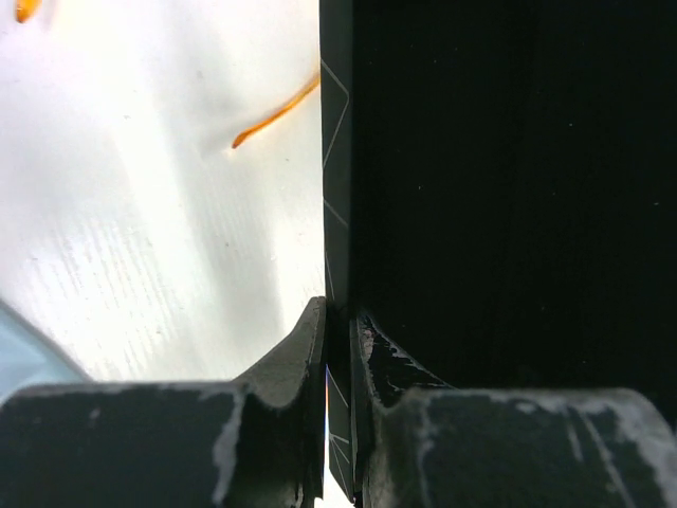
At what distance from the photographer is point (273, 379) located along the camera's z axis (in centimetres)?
7.9

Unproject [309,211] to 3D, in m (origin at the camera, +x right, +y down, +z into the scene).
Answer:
(-0.021, -0.024, 0.241)

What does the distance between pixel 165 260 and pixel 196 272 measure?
0.054ft

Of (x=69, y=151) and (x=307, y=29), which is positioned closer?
(x=69, y=151)

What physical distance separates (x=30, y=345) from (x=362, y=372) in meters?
0.191

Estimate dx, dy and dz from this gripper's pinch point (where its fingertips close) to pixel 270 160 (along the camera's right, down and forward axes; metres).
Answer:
(-0.040, -0.071, 0.082)

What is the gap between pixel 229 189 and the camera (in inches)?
8.84

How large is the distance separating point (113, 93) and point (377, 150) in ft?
0.541

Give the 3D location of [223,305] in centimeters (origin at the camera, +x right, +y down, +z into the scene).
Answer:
(-6.7, 2.9, 22.6)

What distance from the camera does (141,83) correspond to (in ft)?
0.680

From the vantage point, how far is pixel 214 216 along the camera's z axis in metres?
0.222

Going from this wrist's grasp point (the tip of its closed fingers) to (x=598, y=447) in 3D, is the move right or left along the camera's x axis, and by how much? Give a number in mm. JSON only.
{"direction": "right", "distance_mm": 21}

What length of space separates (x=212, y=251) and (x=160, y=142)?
0.062 metres

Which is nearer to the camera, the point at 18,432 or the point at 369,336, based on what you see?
the point at 18,432

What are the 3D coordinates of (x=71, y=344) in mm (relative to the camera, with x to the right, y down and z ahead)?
(-135, 45, 202)

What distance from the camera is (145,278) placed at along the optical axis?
21.2 cm

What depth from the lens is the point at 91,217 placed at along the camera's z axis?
0.664 feet

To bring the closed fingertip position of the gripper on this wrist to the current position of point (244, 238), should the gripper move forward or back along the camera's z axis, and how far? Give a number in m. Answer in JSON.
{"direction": "forward", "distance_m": 0.079}

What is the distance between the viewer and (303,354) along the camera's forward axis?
3.67 inches

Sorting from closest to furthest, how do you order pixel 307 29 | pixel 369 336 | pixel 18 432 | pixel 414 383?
pixel 18 432
pixel 414 383
pixel 369 336
pixel 307 29

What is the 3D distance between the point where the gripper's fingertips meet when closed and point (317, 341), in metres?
0.047

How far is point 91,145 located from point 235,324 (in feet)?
0.380

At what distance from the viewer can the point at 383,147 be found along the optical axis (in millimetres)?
108

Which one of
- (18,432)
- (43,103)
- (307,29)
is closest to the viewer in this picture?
(18,432)

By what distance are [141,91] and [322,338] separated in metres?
0.174

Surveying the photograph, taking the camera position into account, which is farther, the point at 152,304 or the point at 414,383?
the point at 152,304

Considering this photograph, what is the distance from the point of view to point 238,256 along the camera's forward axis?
228mm
